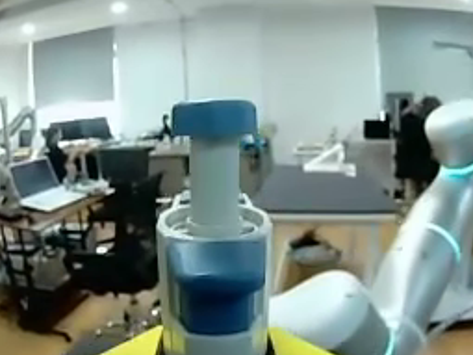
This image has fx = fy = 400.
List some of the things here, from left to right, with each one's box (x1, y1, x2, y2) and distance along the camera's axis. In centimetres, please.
- laptop: [11, 158, 87, 212], 228.6 cm
- computer monitor: [11, 158, 59, 199], 231.5 cm
- black office chair: [67, 175, 161, 336], 172.8 cm
- computer monitor: [82, 117, 111, 141], 551.9 cm
- computer monitor: [98, 147, 150, 184], 381.4 cm
- gray top table: [252, 165, 399, 294], 206.1 cm
- computer monitor: [364, 117, 391, 139], 465.5 cm

